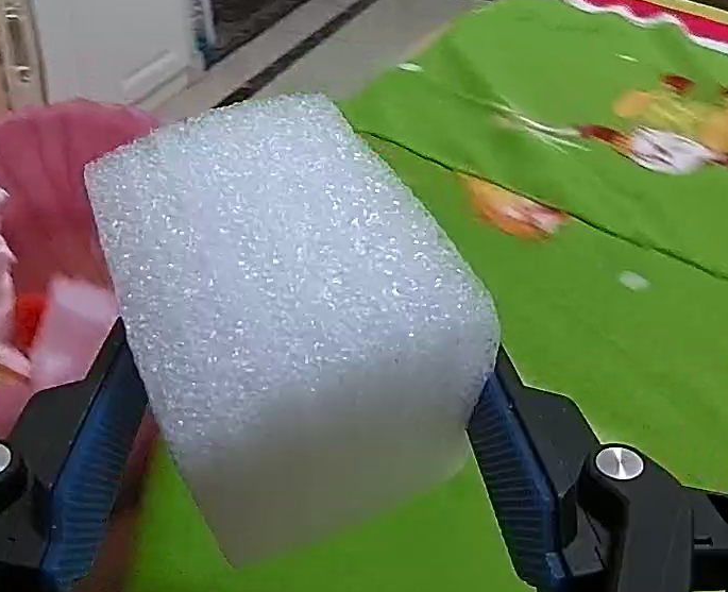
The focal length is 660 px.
Which lies at a shorter distance from the camera: pixel <554, 308> or pixel <381, 124>?
pixel <554, 308>
Please report how much more distance separates the camera from pixel <267, 61> than from the white foam block at pixel <290, 306>. Report lengths in centimeters. Round it.
211 cm
Depth estimate for pixel <614, 293>, please. Report lengths in centimeters. Round it.
29 cm
How far away from the viewer does pixel <525, 107> sit in centimeters? Round it.
41 cm
Which is closest to the camera between pixel <371, 96> and pixel <40, 409>?
pixel <40, 409>
